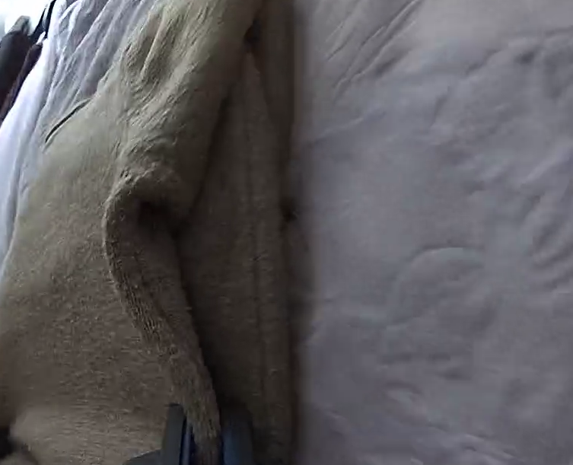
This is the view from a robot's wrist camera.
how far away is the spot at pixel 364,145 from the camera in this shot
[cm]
13.8 centimetres
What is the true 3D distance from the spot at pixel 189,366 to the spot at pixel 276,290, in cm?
3.3 centimetres
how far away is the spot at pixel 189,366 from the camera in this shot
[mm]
113 millimetres
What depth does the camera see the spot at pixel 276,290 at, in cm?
13.1 centimetres
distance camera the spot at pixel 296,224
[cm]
14.7 centimetres
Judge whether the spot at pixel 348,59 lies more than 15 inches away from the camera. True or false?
False
